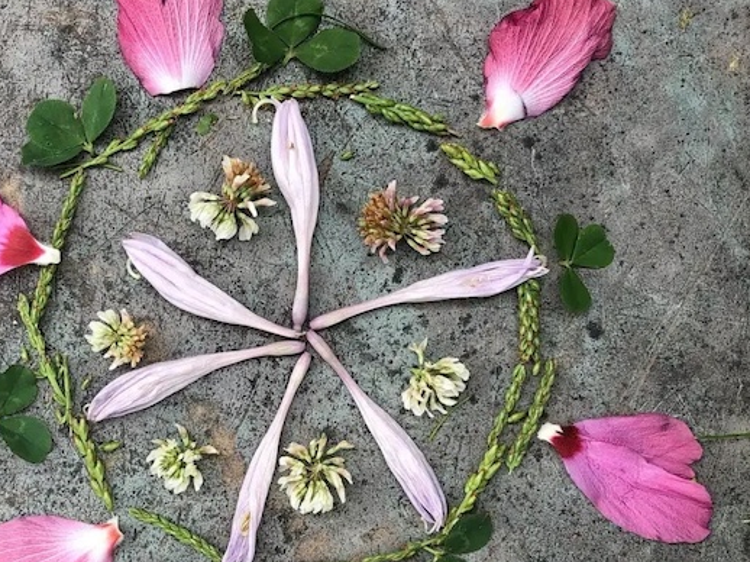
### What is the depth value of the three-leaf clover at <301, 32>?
0.360 metres

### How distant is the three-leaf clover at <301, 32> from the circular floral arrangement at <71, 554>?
0.132 metres

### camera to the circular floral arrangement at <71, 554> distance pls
0.359 metres

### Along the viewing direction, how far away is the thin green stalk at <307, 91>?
0.363 metres

